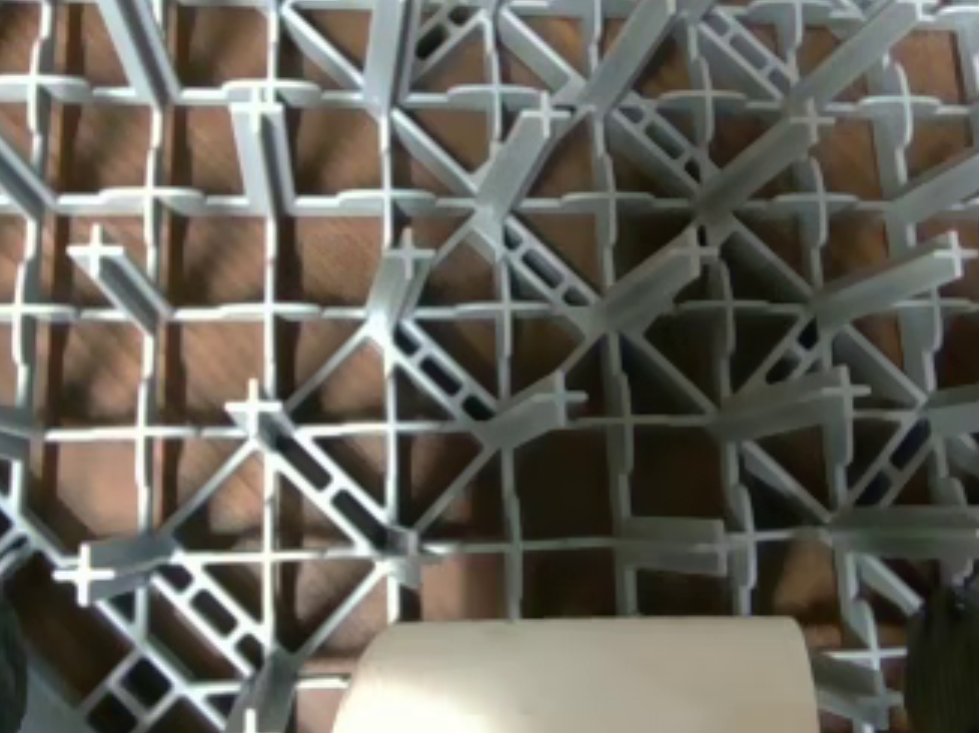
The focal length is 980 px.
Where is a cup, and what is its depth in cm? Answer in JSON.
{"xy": [575, 722], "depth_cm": 17.0}
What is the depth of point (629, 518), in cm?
32.1
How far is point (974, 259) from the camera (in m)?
0.356
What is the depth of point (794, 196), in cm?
34.3
